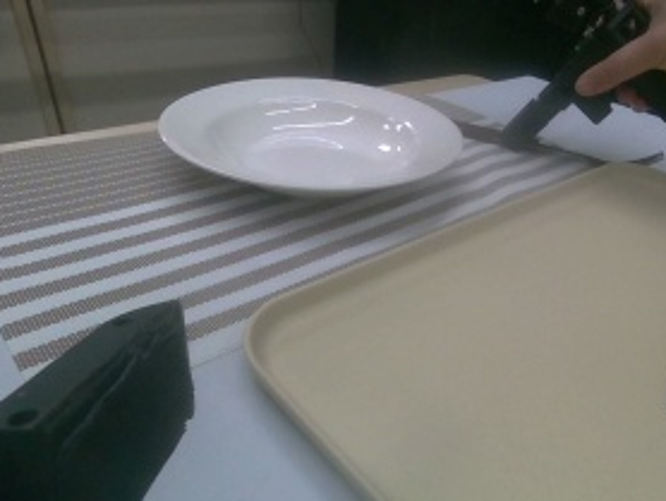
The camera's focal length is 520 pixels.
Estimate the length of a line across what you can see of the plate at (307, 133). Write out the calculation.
True span ≈ 20.5 cm
Edge pixels: (156, 126), (460, 149)
Span in the image = √((460 − 156)² + (149 − 126)²) = 305 px
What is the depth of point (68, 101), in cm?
133.1
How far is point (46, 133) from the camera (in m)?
1.315
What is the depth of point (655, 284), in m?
0.307
